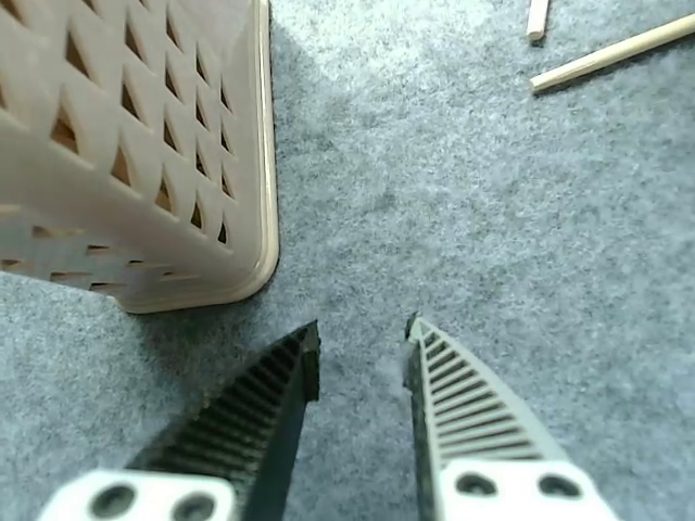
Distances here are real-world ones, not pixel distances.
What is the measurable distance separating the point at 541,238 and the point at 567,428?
0.058 meters

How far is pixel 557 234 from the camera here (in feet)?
0.515

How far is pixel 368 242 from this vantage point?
172mm

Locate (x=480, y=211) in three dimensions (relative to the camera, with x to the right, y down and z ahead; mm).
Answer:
(45, -16, 165)

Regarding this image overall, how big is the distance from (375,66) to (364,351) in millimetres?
108

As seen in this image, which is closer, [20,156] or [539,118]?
[20,156]

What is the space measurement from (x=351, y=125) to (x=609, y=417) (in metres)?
0.129

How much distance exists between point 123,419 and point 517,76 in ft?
0.614

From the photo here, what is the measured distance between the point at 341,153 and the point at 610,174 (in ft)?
0.300

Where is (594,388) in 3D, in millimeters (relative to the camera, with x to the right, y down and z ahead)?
(72, 37, 144)

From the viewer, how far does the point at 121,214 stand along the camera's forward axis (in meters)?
0.107

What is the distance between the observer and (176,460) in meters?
0.084

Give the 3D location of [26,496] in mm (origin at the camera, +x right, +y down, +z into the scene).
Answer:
(-118, 87, 180)

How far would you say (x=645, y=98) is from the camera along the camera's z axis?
6.36 inches

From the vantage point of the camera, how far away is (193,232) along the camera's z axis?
0.133m

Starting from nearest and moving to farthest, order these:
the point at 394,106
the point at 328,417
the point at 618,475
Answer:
the point at 618,475 < the point at 328,417 < the point at 394,106

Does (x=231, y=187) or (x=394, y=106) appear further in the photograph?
(x=394, y=106)

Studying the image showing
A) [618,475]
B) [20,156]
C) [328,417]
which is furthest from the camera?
[328,417]

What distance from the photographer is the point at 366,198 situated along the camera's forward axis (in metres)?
0.177

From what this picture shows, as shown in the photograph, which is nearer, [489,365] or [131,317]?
[489,365]

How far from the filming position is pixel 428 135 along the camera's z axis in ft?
0.580

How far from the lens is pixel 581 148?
6.39 inches

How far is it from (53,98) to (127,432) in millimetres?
131
